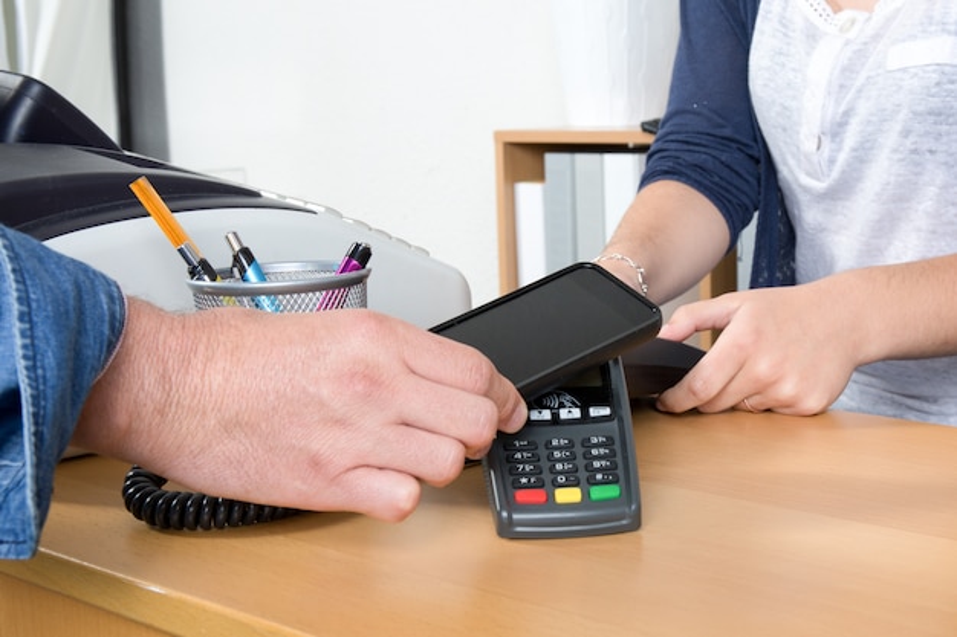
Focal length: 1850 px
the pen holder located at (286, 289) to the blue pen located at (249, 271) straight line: 6.5 cm
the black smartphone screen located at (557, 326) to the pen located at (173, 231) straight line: 22.1 cm
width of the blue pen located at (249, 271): 1.1 cm
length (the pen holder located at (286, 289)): 8.9 cm
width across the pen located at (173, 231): 1.0 cm
